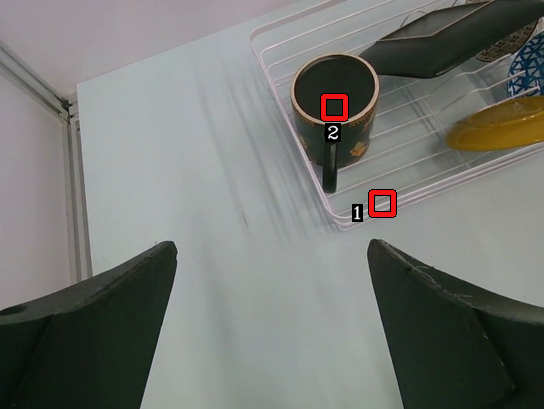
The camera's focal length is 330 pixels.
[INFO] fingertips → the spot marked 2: 0.280 metres
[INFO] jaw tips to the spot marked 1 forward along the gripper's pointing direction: 0.213 metres
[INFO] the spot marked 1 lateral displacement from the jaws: right 0.152 metres
